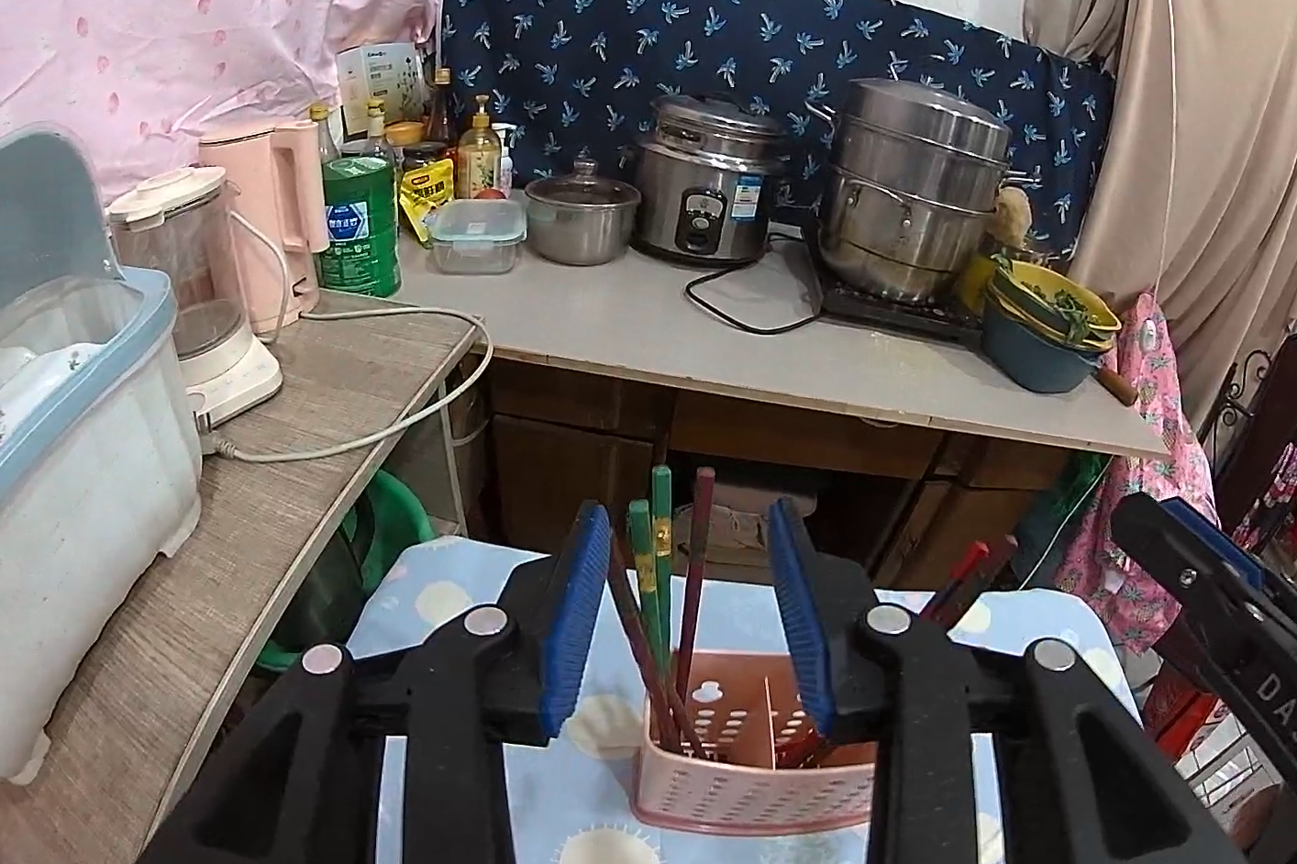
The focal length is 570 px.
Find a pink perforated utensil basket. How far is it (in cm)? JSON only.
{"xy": [742, 700], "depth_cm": 27.0}
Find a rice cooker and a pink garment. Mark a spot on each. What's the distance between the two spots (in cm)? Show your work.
Rice cooker: pixel (712, 166), depth ≈ 83.0 cm
Pink garment: pixel (1135, 609), depth ≈ 75.8 cm
Difference in the image plane ≈ 113.7 cm
Depth difference = 83.0 - 75.8 = 7.2 cm
Distance = sqrt(difference in the image plane^2 + depth difference^2) = sqrt(113.7^2 + 7.2^2) = 113.9 cm
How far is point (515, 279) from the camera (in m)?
0.803
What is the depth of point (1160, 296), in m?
0.939
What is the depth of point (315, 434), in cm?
43.0
